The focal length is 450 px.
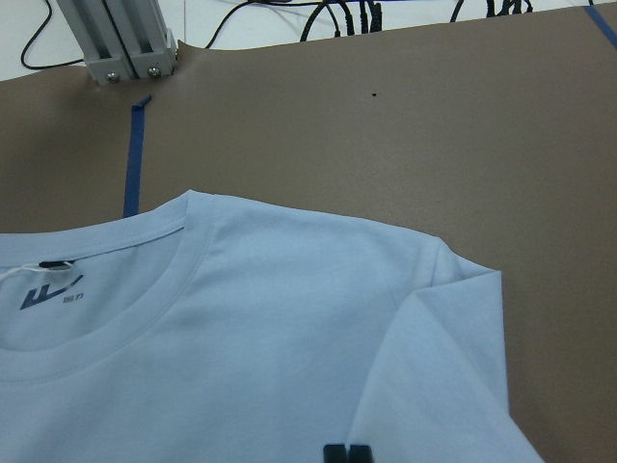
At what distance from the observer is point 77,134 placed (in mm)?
342

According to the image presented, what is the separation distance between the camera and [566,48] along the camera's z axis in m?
0.375

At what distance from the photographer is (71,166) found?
324 millimetres

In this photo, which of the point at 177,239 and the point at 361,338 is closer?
the point at 361,338

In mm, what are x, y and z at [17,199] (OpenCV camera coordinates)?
(-203, -21, 310)

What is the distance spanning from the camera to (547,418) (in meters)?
0.224

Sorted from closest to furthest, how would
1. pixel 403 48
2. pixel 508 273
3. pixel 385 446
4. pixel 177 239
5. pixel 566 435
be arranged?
pixel 385 446
pixel 566 435
pixel 508 273
pixel 177 239
pixel 403 48

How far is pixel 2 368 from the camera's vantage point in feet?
0.807

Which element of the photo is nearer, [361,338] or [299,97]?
[361,338]

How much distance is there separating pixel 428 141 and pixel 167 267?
0.202m

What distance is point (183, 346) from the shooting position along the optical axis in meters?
0.250

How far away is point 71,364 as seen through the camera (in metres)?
0.246

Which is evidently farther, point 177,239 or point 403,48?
point 403,48

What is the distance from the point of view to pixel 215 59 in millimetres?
383

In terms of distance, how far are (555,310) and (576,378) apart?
3.8 cm

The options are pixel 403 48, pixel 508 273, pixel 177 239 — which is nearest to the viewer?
pixel 508 273

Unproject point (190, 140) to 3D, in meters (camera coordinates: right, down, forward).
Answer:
(-0.089, -0.067, 0.334)

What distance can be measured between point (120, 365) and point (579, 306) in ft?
0.857

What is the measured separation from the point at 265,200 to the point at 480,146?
0.159m

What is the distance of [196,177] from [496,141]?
0.217 m

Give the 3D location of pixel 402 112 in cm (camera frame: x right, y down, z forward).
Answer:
(7.1, -9.0, 34.3)

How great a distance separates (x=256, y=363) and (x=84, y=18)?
27.0 cm

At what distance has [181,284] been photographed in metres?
0.271
